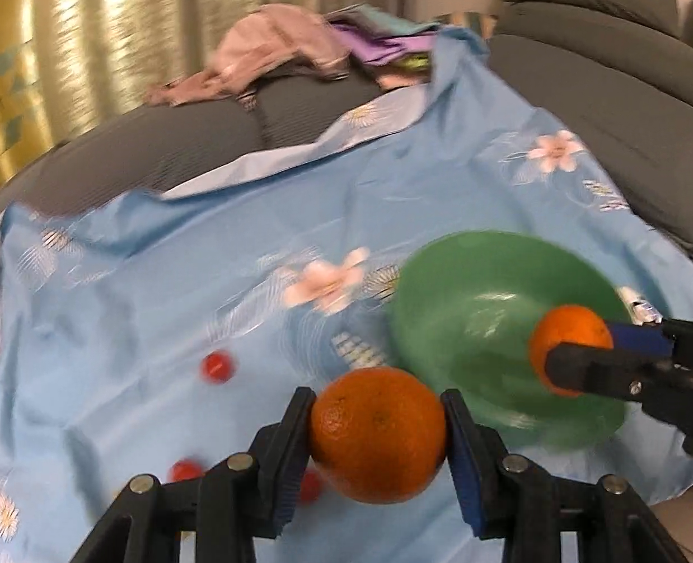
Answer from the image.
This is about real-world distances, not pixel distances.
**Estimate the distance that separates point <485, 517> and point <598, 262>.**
47.8 cm

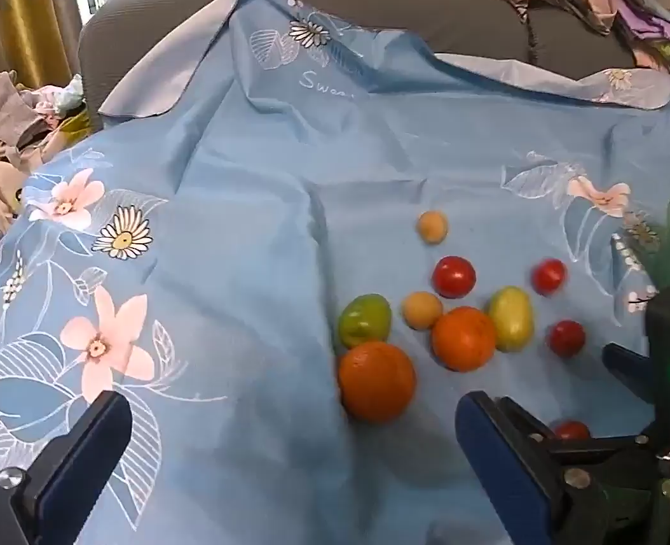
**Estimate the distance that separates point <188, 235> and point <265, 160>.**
12.5 cm

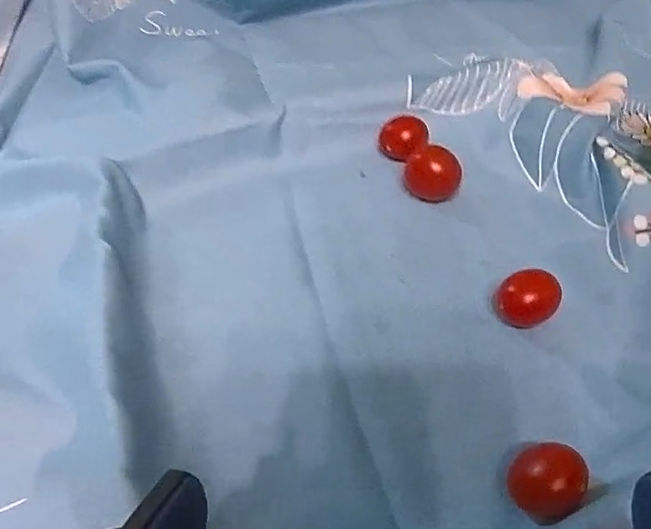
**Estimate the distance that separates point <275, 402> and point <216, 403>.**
2.5 cm

